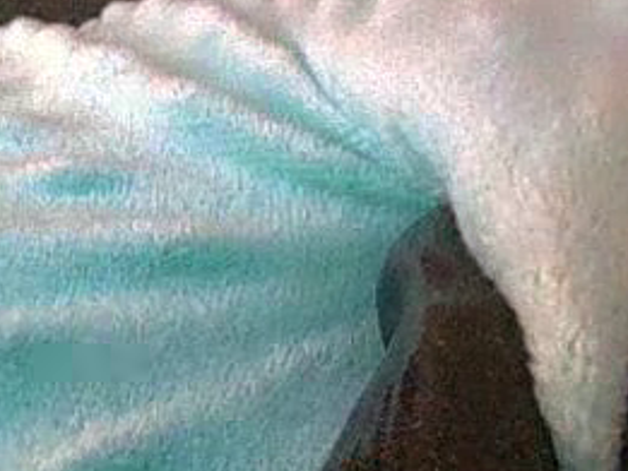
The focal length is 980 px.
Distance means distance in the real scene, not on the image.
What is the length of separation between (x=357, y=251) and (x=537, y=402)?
0.046 m

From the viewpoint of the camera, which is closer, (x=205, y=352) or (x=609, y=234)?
(x=609, y=234)

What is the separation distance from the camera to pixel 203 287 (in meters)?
0.110

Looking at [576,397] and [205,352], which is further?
[205,352]

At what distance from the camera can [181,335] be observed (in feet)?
0.347

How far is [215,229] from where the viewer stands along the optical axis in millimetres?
114

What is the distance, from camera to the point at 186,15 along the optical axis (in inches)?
5.60

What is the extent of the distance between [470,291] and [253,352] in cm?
3.6

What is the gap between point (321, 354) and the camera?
0.345ft

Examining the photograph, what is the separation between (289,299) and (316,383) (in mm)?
11

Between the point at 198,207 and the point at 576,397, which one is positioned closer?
the point at 576,397

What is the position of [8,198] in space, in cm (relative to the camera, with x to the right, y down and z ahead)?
(-3.7, -0.5, 12.5)

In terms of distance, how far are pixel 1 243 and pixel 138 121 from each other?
0.026 meters

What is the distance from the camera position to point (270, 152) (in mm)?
119

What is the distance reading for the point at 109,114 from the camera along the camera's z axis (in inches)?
5.36

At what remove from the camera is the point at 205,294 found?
10.9 centimetres

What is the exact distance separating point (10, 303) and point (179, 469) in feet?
0.091

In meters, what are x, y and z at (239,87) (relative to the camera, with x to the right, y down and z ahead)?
(-0.010, -0.020, 0.130)

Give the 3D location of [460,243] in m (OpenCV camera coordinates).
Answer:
(0.013, 0.001, 0.087)

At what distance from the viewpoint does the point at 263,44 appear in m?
0.131

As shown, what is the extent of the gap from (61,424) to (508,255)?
0.047 metres
